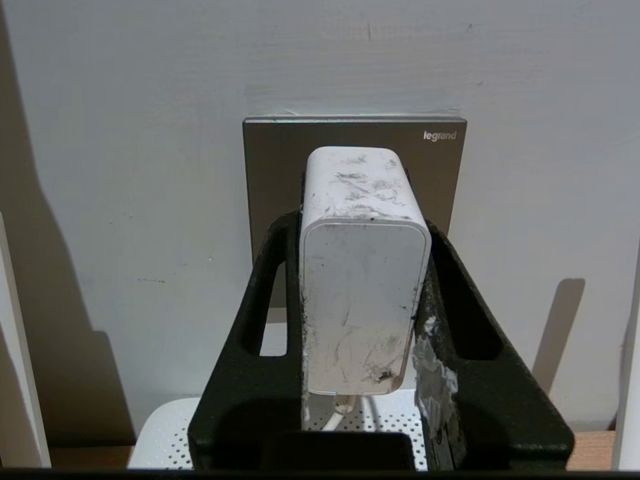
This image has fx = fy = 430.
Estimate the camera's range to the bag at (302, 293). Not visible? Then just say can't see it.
can't see it
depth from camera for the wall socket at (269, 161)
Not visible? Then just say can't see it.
approx. 170mm
